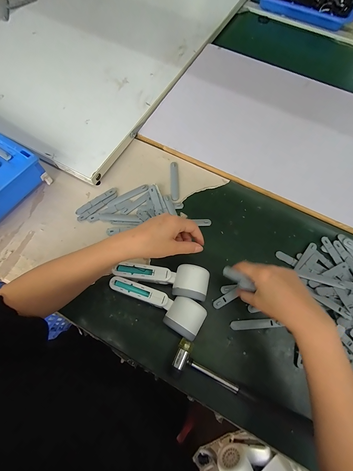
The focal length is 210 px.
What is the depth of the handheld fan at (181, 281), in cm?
38.2
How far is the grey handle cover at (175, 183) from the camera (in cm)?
47.9
